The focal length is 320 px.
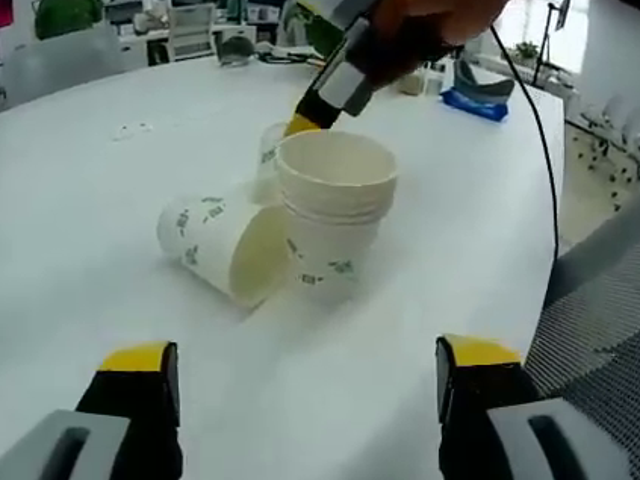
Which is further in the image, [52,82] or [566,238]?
[566,238]

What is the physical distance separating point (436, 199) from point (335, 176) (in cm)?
19.1

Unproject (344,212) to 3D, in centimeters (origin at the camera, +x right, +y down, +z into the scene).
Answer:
(1.3, -1.4, 16.7)

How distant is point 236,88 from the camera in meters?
0.66

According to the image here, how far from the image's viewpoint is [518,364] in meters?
0.08

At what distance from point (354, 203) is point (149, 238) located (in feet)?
0.66

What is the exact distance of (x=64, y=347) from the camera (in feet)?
0.55

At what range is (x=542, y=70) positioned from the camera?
91.18 inches

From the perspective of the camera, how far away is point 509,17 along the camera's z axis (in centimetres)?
351.5

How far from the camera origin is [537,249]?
0.30 meters

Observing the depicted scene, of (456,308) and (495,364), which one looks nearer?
(495,364)

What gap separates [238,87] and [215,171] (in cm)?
41.3

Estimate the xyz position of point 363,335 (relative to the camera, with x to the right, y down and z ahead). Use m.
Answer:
(0.031, 0.067, 0.217)

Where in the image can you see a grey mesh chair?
(636, 333)

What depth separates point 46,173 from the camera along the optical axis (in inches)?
12.84

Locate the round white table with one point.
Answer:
(24, 241)

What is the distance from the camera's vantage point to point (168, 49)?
230.4 cm

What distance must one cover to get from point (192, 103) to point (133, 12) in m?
4.95

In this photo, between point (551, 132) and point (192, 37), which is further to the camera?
point (192, 37)
